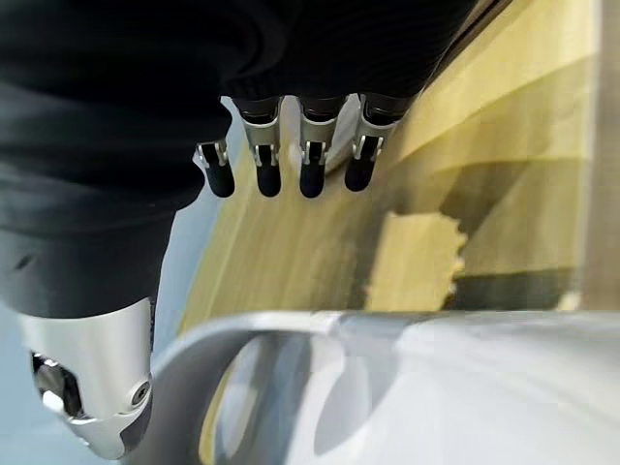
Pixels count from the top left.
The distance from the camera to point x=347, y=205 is 231 mm.
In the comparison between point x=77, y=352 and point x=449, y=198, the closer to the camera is point x=77, y=352.
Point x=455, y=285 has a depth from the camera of 161 mm.
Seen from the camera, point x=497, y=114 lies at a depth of 168 mm.
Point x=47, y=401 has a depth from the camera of 72 mm.
